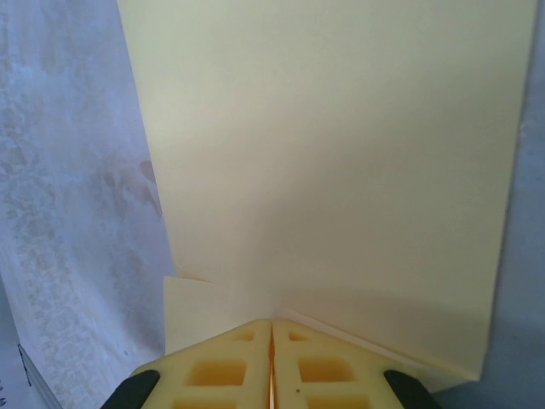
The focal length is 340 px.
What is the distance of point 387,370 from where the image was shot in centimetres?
6.0

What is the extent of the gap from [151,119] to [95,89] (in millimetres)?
42

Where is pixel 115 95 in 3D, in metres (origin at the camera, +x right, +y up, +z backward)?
(-0.058, 0.041, -0.123)

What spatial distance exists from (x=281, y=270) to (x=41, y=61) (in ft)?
0.562

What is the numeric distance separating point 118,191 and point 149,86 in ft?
0.172

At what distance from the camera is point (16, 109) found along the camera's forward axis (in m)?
0.217

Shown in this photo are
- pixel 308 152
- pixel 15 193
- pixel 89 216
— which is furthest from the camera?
pixel 15 193

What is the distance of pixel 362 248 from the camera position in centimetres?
6.5

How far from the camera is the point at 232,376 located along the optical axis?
0.066 m

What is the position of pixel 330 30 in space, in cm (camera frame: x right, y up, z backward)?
(1.0, 3.1, -5.8)

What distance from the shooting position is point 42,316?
328 millimetres

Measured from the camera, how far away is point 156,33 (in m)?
0.097

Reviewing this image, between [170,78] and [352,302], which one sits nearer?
[352,302]

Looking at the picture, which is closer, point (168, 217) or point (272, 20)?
point (272, 20)

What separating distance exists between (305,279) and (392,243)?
0.94 inches

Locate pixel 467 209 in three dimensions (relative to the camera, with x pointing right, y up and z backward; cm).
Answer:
(3.0, 0.0, -5.1)

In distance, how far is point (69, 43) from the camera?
0.459 feet

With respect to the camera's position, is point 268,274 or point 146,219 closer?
point 268,274

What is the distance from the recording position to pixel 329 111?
0.062 m

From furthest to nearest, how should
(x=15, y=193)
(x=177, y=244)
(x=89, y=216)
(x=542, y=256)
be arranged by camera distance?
(x=15, y=193) → (x=89, y=216) → (x=177, y=244) → (x=542, y=256)

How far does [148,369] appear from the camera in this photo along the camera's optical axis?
6.1cm

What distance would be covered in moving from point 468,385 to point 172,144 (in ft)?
0.312

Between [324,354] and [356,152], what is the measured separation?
4.0 cm
